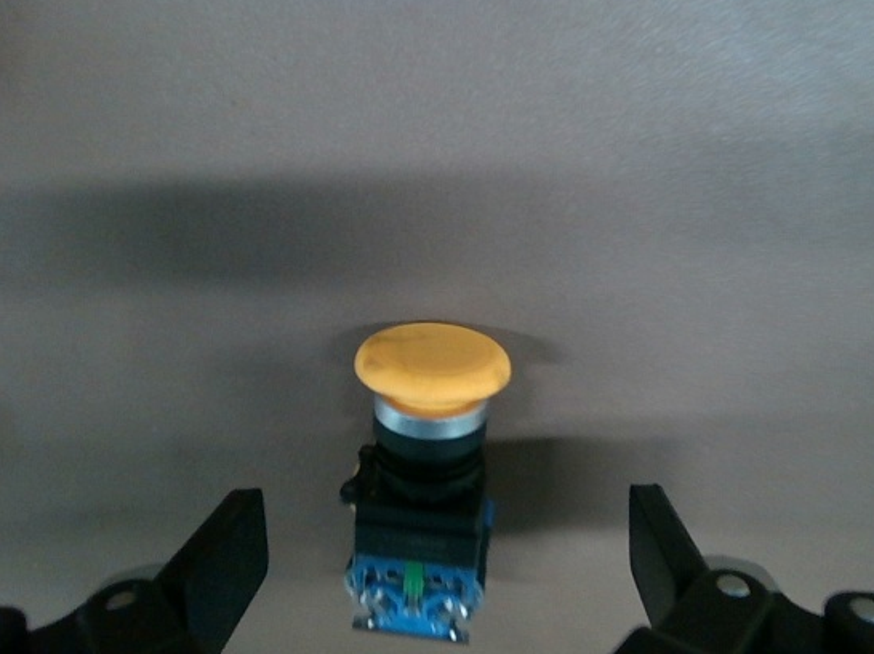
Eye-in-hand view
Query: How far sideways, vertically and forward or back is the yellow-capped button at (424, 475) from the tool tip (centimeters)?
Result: left: 0.5 cm, up: 1.0 cm, back: 0.7 cm
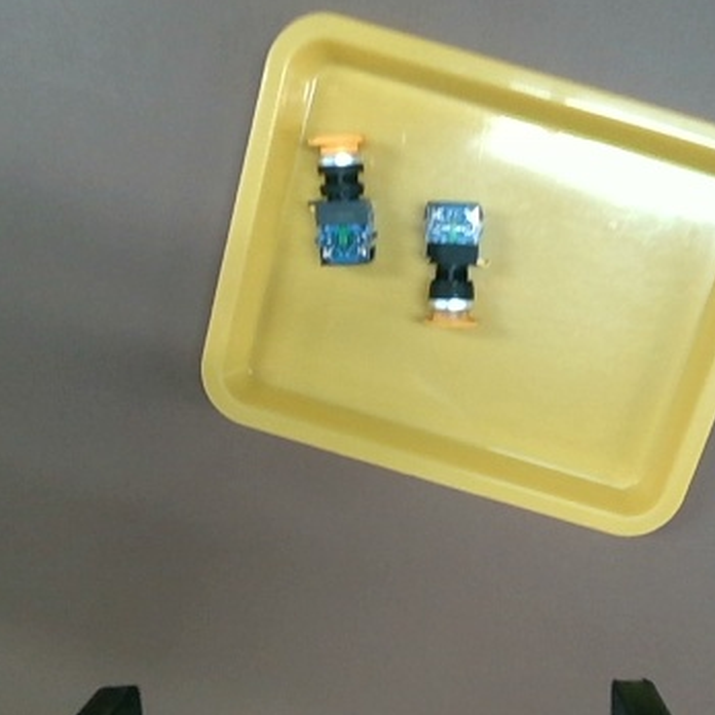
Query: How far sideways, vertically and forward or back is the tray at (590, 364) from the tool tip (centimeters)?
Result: right: 12.2 cm, up: 4.4 cm, forward: 37.8 cm
